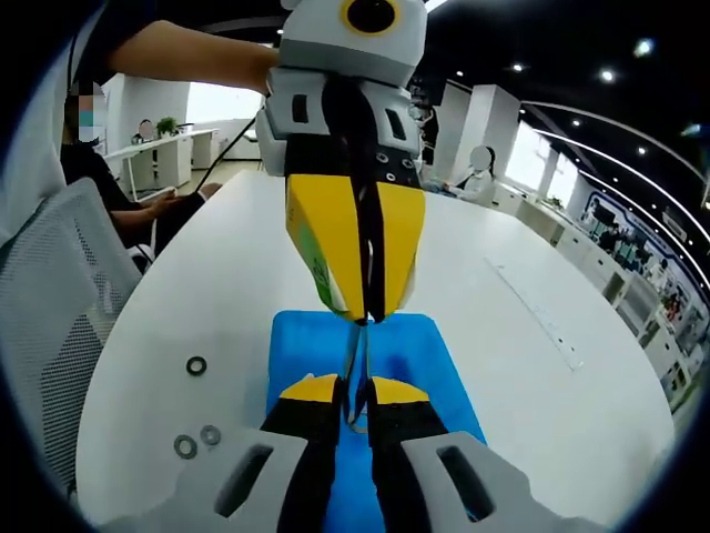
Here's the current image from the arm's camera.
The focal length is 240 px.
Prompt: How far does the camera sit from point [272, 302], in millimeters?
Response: Approx. 231 millimeters

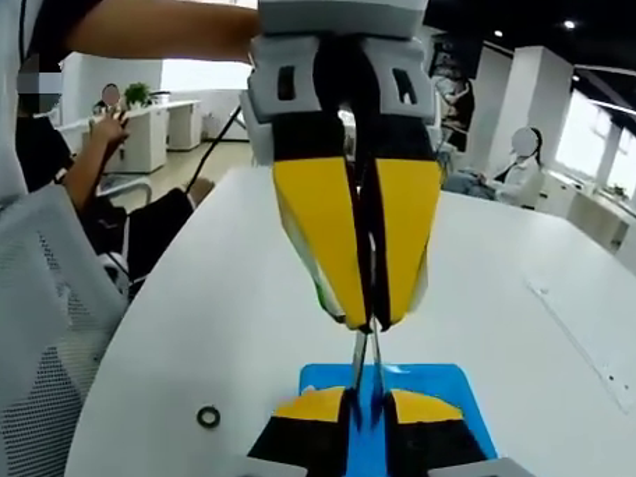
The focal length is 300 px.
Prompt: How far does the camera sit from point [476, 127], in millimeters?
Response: Approx. 3829 millimeters

